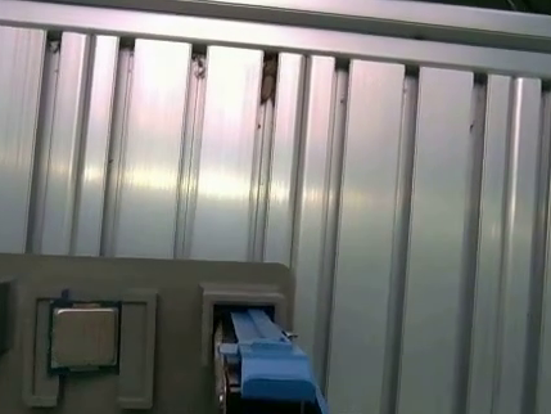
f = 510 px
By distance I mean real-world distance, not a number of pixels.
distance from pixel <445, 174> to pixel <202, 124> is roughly 5.5 in
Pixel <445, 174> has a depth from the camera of 11.7 in.
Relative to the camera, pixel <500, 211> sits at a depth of 11.8 in.
